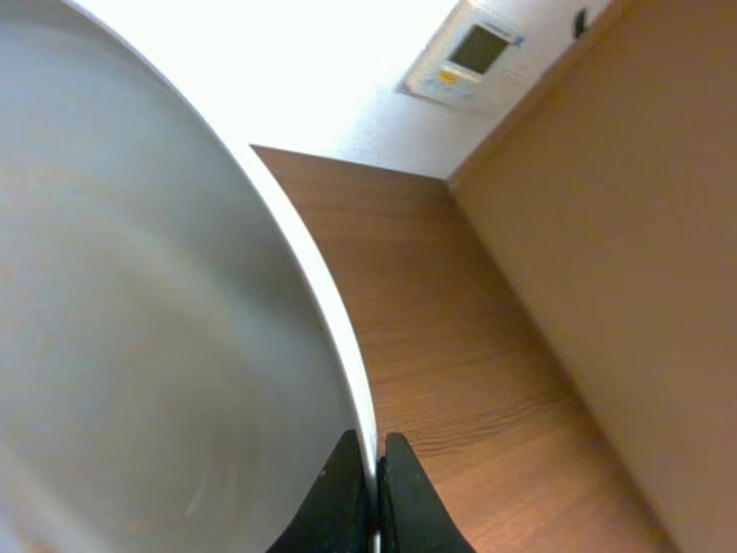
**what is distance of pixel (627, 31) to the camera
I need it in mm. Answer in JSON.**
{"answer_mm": 694}

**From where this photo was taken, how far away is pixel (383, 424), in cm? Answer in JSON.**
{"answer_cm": 47.0}

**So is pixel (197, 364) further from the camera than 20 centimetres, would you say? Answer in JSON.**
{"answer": false}

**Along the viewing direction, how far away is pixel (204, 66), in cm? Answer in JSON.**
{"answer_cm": 49.9}

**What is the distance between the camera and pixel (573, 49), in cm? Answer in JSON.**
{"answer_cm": 73.6}

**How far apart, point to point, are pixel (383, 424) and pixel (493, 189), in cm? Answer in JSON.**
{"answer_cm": 50.1}

